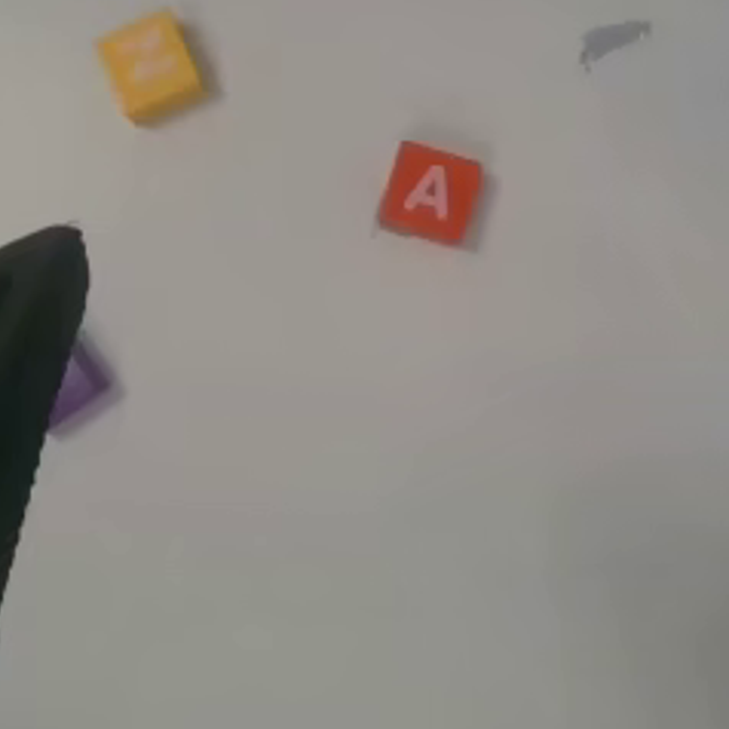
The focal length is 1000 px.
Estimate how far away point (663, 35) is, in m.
0.363
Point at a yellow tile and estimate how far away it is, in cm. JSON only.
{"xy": [145, 53], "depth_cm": 34.6}
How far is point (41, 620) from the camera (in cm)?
35.0
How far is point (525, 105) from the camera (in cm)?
36.1
